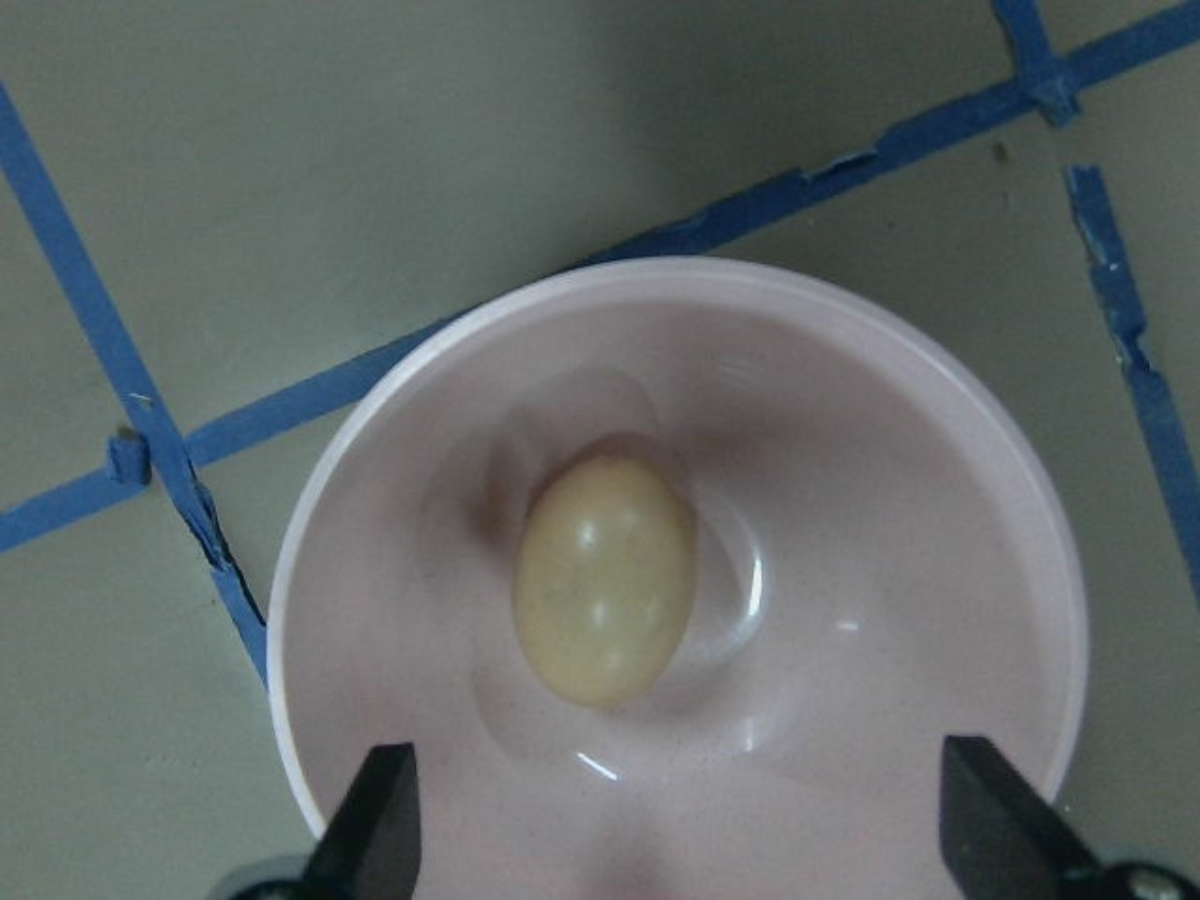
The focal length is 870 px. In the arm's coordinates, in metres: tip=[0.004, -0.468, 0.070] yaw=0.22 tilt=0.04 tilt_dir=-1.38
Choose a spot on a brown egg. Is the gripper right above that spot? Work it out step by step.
Brown egg: pixel (602, 582)
Going straight down, the gripper lands at: (659, 680)
Error right in the picture ≈ -0.012 m
Error up in the picture ≈ 0.023 m
Picture right, in the arm's axes = (cos(yaw), sin(yaw)) = (cos(0.22), sin(0.22)) = (0.976, 0.218)
Picture up, in the arm's axes = (-sin(yaw), cos(yaw)) = (-0.218, 0.976)
Move = error right × picture right + error up × picture up = -0.012 × (0.976, 0.218) + 0.023 × (-0.218, 0.976) = (-0.017, 0.020) m
New position = tip + move = (0.004, -0.468) + (-0.017, 0.020) = (-0.013, -0.448) m
Distance to move = √((-0.017)² + 0.020²) = 0.026 m
Lined up (within 0.02 m)? 0.026 ≥ 0.02, so no
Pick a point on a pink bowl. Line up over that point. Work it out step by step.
Pink bowl: pixel (900, 488)
Going straight down, the gripper lands at: (659, 680)
Error right in the picture ≈ 0.056 m
Error up in the picture ≈ 0.043 m
Picture right, in the arm's axes = (cos(yaw), sin(yaw)) = (cos(0.22), sin(0.22)) = (0.976, 0.218)
Picture up, in the arm's axes = (-sin(yaw), cos(yaw)) = (-0.218, 0.976)
Move = error right × picture right + error up × picture up = 0.056 × (0.976, 0.218) + 0.043 × (-0.218, 0.976) = (0.045, 0.054) m
New position = tip + move = (0.004, -0.468) + (0.045, 0.054) = (0.049, -0.414) m
Distance to move = √(0.045² + 0.054²) = 0.070 m
Lined up before the move (within 0.02 m)? 0.070 ≥ 0.02, so no
